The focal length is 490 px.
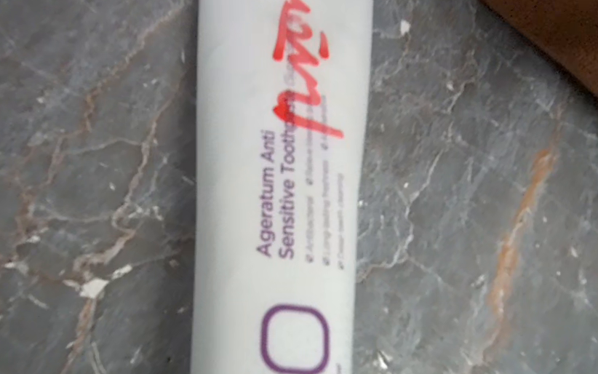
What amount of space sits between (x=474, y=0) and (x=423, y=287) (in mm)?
91

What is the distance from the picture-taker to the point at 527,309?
0.136 metres

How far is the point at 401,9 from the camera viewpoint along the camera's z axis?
0.507ft

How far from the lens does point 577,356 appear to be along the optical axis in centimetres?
13.7

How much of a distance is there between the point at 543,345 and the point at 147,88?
12.1 cm

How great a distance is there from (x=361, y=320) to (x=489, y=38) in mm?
96

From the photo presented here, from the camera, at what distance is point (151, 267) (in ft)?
0.345

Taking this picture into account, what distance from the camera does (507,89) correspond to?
0.159 m

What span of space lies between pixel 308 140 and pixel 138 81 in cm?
4.5

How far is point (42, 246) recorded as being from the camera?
0.323ft

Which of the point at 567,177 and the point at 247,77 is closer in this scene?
the point at 247,77

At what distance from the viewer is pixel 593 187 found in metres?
0.159

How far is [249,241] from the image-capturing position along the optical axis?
0.090m

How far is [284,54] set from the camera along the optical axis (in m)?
0.118

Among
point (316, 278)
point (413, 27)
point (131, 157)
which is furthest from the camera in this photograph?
point (413, 27)

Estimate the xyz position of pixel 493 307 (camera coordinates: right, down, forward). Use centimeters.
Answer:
(5.1, 3.1, 13.3)

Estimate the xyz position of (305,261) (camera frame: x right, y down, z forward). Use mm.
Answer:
(1, 13, 90)

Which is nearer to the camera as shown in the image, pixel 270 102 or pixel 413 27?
pixel 270 102

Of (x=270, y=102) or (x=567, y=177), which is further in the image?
(x=567, y=177)

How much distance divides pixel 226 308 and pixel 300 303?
0.52 inches

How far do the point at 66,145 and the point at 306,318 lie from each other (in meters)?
0.066

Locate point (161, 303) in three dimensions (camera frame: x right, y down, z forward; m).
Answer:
(-0.030, 0.024, 0.103)

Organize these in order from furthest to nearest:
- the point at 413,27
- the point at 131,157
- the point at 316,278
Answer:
the point at 413,27 > the point at 131,157 > the point at 316,278
